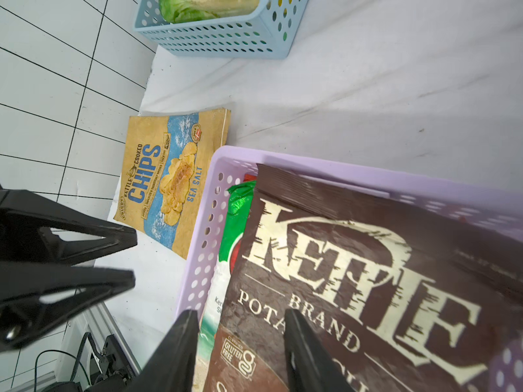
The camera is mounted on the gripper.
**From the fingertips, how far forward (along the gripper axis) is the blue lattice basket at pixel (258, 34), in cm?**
24.9 cm

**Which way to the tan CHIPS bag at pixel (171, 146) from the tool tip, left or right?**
left

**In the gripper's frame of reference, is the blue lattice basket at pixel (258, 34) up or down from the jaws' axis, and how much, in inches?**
up: 5.2 in

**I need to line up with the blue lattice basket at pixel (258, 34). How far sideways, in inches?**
right: 0.7 in

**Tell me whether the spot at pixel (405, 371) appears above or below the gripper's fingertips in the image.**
below

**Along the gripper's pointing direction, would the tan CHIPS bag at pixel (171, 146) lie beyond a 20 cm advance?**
yes

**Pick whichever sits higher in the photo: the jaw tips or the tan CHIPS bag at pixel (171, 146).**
the tan CHIPS bag at pixel (171, 146)

